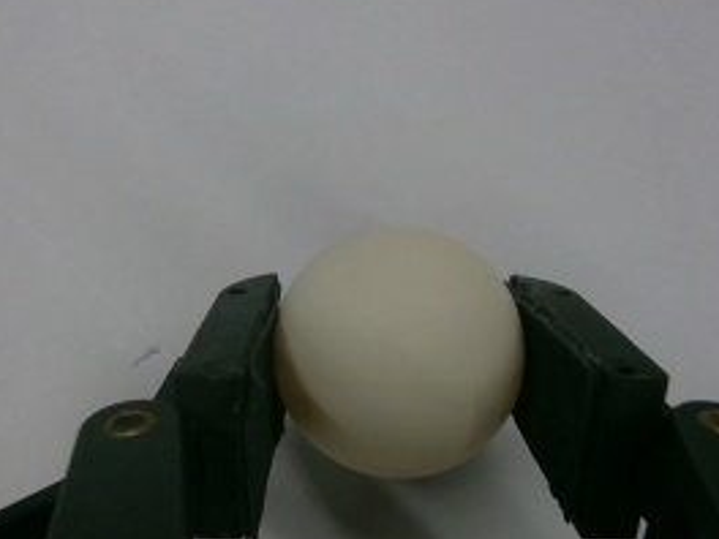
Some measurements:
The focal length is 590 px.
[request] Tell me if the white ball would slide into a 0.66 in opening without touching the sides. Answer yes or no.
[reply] no
